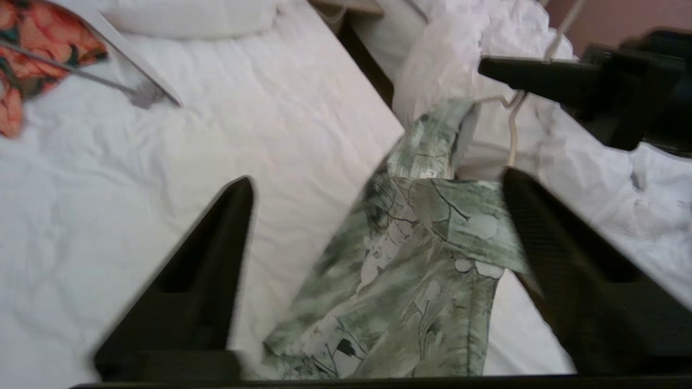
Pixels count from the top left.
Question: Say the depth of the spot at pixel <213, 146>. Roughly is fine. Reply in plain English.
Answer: Roughly 597 mm from the viewpoint.

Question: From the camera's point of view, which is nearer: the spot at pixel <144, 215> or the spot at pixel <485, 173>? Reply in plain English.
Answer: Closer: the spot at pixel <144, 215>

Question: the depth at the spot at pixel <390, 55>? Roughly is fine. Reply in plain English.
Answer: Estimated at 1571 mm.

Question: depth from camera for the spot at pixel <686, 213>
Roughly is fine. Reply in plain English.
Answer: The depth is 1028 mm.

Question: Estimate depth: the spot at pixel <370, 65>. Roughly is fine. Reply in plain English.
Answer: It's roughly 1701 mm from the lens.

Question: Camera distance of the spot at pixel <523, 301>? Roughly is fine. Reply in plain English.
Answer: That's 637 mm.

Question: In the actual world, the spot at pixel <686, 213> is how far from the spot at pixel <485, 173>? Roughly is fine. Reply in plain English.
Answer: I'd say 573 mm.

